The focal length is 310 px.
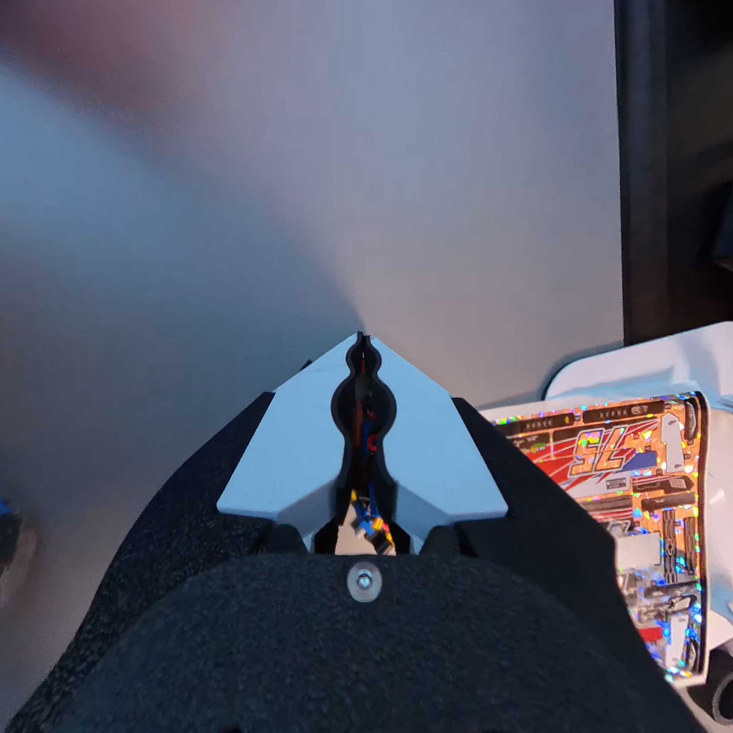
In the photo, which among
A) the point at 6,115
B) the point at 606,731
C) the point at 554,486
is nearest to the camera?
the point at 606,731

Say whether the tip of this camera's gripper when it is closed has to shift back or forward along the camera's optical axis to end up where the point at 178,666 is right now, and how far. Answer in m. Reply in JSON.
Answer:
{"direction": "back", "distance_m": 0.112}

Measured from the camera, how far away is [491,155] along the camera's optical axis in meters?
0.162

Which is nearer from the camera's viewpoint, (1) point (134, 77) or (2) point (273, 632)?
(2) point (273, 632)

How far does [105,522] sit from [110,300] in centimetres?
9.9

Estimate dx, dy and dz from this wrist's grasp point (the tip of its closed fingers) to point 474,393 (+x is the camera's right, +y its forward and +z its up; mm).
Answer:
(60, 17, -30)

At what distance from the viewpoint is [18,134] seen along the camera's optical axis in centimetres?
12.1

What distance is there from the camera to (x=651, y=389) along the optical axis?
184 millimetres

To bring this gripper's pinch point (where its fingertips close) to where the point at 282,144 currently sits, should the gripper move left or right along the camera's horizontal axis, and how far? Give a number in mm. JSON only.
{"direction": "left", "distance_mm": 38}

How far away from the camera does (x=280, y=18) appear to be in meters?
0.137

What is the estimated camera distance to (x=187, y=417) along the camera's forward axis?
0.142m

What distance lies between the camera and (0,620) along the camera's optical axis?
0.132m

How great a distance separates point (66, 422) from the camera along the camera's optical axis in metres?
0.132

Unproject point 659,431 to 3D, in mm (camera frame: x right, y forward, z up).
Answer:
(172, 181, -39)

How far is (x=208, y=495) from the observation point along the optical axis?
0.067 metres

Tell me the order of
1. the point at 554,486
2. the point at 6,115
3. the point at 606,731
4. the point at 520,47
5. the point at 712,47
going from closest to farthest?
1. the point at 606,731
2. the point at 554,486
3. the point at 6,115
4. the point at 520,47
5. the point at 712,47

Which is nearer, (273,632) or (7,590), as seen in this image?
(273,632)

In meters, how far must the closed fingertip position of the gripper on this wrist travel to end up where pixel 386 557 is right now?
0.111

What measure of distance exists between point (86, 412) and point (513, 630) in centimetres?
16.9

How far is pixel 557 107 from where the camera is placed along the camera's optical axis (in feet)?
0.548

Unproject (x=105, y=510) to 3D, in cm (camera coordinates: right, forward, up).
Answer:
(-11.7, 13.7, -6.4)

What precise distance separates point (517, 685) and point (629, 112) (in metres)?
0.266

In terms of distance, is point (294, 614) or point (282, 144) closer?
point (294, 614)

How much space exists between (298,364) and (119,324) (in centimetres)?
7.8

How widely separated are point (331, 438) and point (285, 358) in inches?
3.05

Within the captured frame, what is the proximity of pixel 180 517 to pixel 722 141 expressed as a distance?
0.336 meters

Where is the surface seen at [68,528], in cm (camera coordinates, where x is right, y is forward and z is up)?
(-13.1, 13.5, -7.1)
